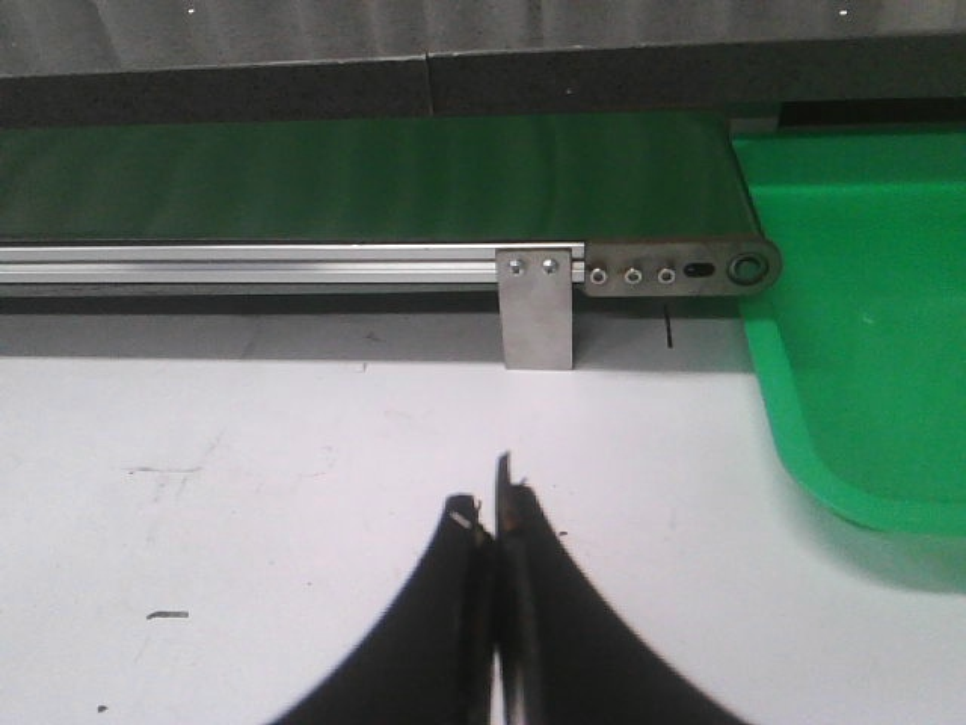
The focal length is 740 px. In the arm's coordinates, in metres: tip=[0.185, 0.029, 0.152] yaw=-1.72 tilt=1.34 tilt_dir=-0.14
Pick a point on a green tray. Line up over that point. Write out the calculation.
Green tray: pixel (856, 336)
Where the gripper would land: below the image
Offset right in the image ≈ 0.169 m
Offset up in the image ≈ 0.225 m
Image right, in the arm's axes = (cos(yaw), sin(yaw)) = (cos(-1.72), sin(-1.72)) = (-0.149, -0.989)
Image up, in the arm's axes = (-sin(yaw), cos(yaw)) = (0.989, -0.149)
Move = offset right * image right + offset up * image up = 0.169 * (-0.149, -0.989) + 0.225 * (0.989, -0.149) = (0.197, -0.201) m
New position = tip + move = (0.185, 0.029) + (0.197, -0.201) = (0.382, -0.172) m
Length of the move = sqrt(0.197^2 + (-0.201)^2) = 0.281 m
Already lined up (within 0.02 m)? 0.281 >= 0.02, so no
